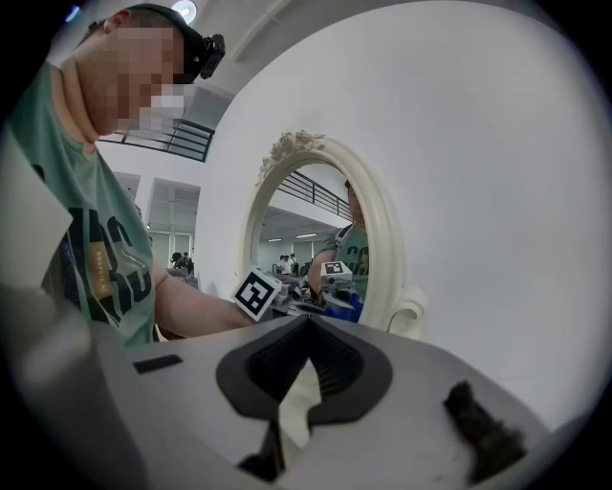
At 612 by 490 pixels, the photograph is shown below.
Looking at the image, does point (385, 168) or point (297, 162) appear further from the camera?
point (297, 162)

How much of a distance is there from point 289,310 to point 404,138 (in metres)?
0.36

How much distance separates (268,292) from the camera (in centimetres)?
20.7

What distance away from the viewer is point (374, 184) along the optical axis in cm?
22.1

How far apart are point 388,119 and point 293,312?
0.40 m

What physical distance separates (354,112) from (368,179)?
19.2 cm

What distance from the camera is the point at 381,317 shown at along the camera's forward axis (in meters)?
0.20

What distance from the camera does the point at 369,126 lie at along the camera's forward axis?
0.23 metres

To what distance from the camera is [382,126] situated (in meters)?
0.22

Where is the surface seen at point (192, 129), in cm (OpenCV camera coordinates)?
(-229.6, -224.0, 193.0)

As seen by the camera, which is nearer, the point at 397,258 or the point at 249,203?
the point at 397,258

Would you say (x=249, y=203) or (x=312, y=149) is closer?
(x=312, y=149)

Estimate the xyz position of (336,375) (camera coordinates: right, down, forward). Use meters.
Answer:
(0.016, 0.081, 0.069)

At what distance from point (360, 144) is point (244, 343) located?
33.3 centimetres

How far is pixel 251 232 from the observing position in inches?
21.28

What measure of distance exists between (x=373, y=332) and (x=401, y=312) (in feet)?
0.50

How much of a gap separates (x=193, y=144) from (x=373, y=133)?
3347mm

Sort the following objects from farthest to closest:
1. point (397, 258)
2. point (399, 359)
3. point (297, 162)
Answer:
1. point (297, 162)
2. point (397, 258)
3. point (399, 359)

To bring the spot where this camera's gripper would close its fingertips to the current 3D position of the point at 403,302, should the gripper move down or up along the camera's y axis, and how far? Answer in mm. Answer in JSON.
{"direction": "down", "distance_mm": 34}

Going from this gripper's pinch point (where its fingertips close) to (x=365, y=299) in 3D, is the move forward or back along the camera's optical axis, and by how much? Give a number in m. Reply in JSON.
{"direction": "forward", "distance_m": 0.113}

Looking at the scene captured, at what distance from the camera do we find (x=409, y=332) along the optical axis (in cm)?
17.1

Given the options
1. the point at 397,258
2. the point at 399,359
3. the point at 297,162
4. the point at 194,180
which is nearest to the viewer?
the point at 399,359

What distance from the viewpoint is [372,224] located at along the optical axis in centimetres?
22.0

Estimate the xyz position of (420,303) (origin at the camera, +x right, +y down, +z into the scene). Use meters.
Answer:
(0.160, 0.087, 0.169)

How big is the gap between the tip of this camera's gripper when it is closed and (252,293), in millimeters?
133

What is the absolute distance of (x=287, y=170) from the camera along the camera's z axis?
1.449 feet

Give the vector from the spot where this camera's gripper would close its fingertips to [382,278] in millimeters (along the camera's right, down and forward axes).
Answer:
(118, 2, 98)
